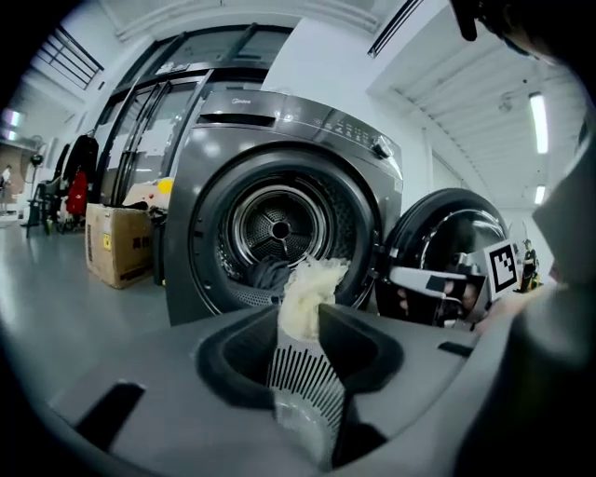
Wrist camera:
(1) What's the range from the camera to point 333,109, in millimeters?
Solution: 276 millimeters.
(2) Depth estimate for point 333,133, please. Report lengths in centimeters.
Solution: 27.9 centimeters.
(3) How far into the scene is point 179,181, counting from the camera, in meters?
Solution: 0.232 meters.
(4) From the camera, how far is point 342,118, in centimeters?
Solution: 28.2 centimeters.
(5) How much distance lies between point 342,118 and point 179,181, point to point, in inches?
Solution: 16.0 inches.
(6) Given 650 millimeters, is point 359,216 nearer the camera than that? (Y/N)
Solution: Y.
